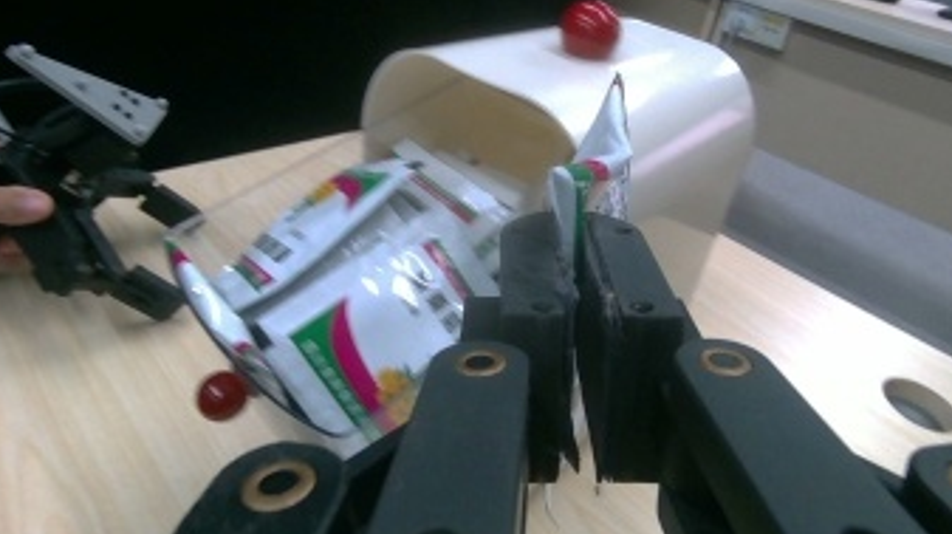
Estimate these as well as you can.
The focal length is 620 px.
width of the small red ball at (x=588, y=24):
2.3 centimeters
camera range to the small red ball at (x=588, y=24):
25.1 centimeters
